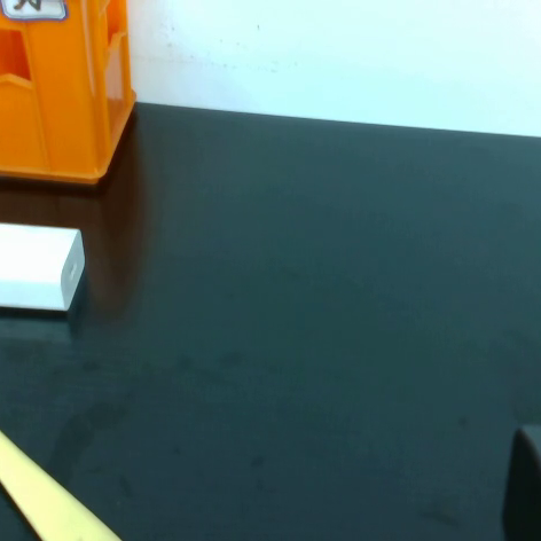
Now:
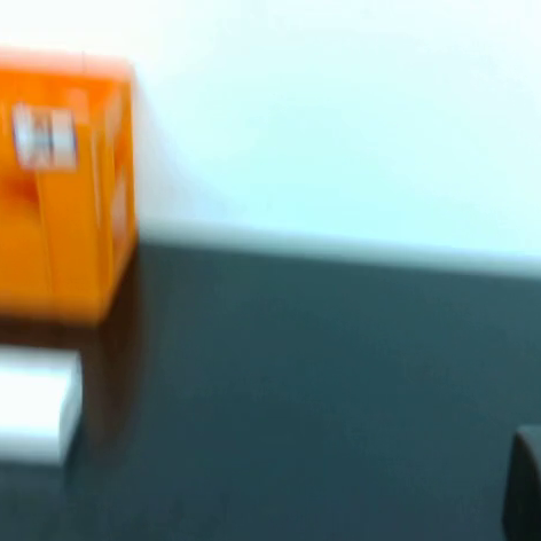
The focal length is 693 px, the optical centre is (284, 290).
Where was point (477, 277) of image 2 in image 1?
[495, 141]
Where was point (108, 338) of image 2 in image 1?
[109, 204]
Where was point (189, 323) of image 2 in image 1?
[193, 189]
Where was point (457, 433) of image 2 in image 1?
[469, 298]
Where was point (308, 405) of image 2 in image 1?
[317, 271]
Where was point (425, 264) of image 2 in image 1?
[441, 127]
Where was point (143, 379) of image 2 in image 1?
[147, 246]
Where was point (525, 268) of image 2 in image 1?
out of view
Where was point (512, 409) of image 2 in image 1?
[527, 275]
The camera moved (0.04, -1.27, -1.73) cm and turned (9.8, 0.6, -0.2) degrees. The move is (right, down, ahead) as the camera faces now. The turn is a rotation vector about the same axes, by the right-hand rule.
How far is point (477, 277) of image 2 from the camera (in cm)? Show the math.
Match in image 1: (495, 141)
Lens distortion: small
Corrected for the turn = (495, 141) rotated by (-9.8, -0.6, 0.2) degrees = (483, 263)
Disparity in y = 263 − 277 = -14 px
Pixels from centre = 263 − 290 = -27 px
Depth = (focal length × move down − pixels from centre × move ahead) / disparity = (693 × (-1.27) − (-27) × (-1.73)) / (-14) = (-880.11 − 46.71) / (-14) = -926.82 / (-14) = 66.2 cm
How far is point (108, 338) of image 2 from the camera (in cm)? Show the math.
Match in image 1: (109, 204)
Lens distortion: small
Corrected for the turn = (109, 204) rotated by (-9.8, -0.6, 0.2) degrees = (103, 322)
Disparity in y = 322 − 338 = -16 px
Pixels from centre = 322 − 290 = 32 px
Depth = (focal length × move down − pixels from centre × move ahead) / disparity = (693 × (-1.27) − 32 × (-1.73)) / (-16) = (-880.11 − (-55.36)) / (-16) = -824.75 / (-16) = 51.5 cm
